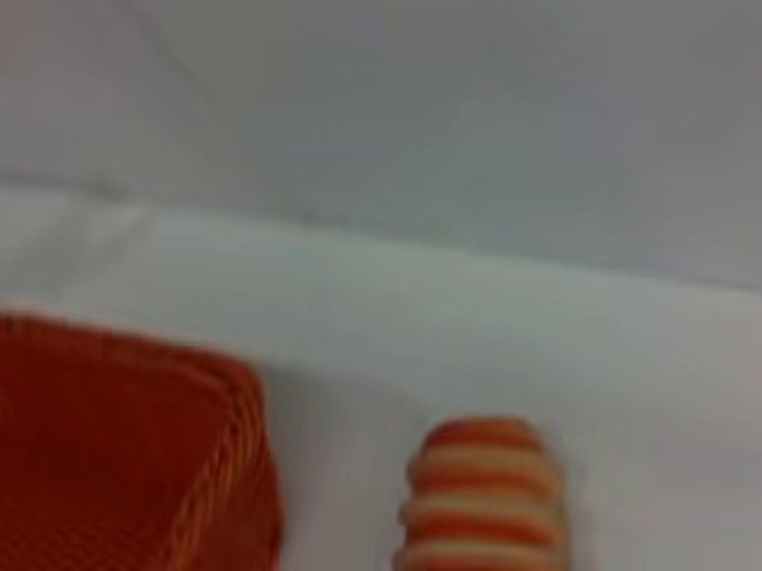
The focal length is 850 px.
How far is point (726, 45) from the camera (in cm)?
31.6
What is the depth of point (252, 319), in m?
0.49
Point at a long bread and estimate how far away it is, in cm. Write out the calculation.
Pixel: (482, 494)
Endpoints: (409, 493), (564, 493)
Apparent size = 564 - 409 = 155 px
Real size ≈ 6.2 cm
Depth = focal length × real size / apparent size = 850 × 6.2 / 155 = 34.0 cm
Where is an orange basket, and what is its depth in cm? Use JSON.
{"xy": [101, 446], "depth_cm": 43.3}
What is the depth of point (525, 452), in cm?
33.6
